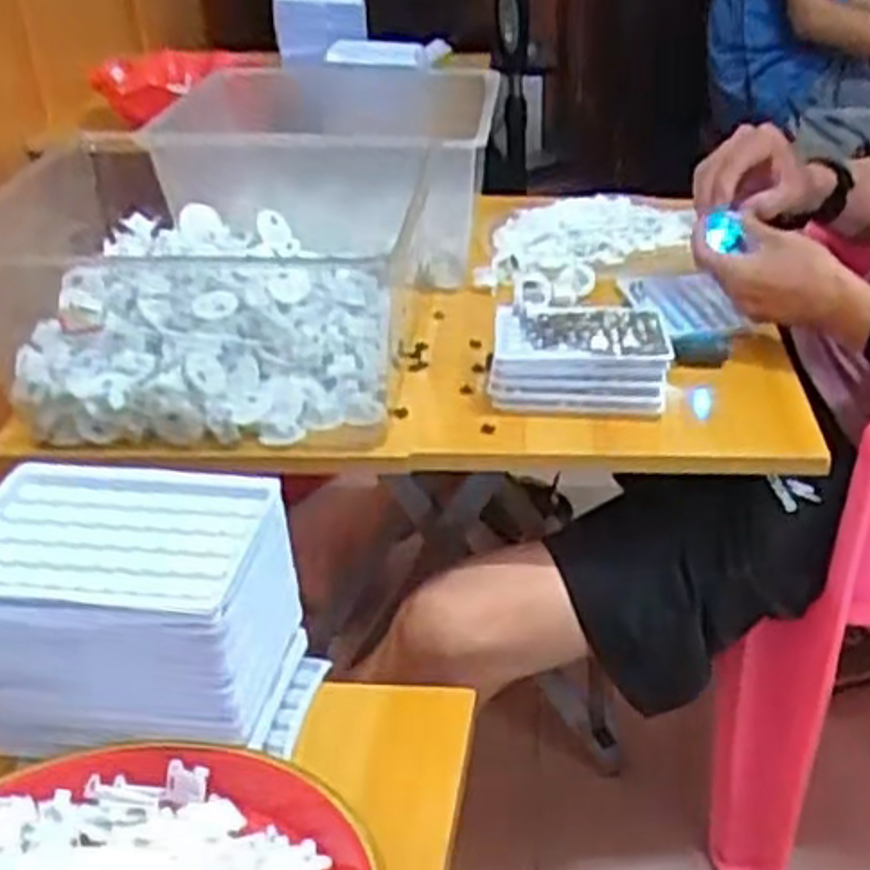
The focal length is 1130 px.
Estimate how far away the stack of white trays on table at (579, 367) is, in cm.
86.9
